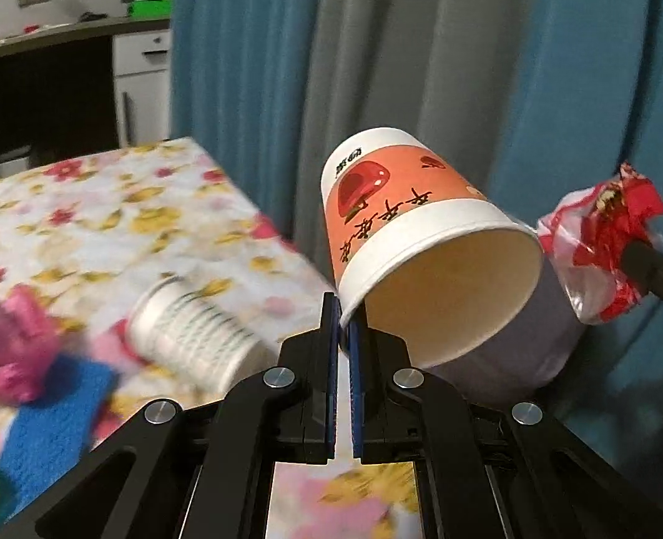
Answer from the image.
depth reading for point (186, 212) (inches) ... 16.8
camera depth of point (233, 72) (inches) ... 29.4
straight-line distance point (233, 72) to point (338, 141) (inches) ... 16.5
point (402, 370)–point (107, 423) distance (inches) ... 9.3
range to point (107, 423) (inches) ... 8.6
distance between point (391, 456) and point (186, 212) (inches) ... 16.2
